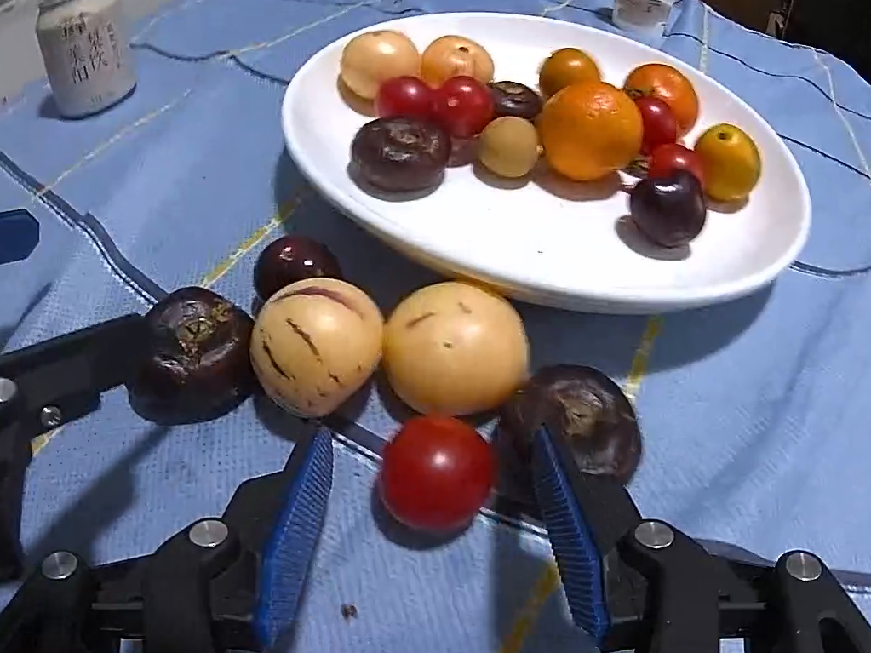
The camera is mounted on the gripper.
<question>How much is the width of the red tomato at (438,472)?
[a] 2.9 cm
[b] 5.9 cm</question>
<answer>a</answer>
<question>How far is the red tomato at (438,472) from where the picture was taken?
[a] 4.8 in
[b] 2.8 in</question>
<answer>a</answer>
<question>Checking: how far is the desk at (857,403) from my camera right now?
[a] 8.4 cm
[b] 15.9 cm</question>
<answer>b</answer>
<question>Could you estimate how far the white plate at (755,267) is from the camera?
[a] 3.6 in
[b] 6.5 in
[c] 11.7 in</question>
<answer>b</answer>
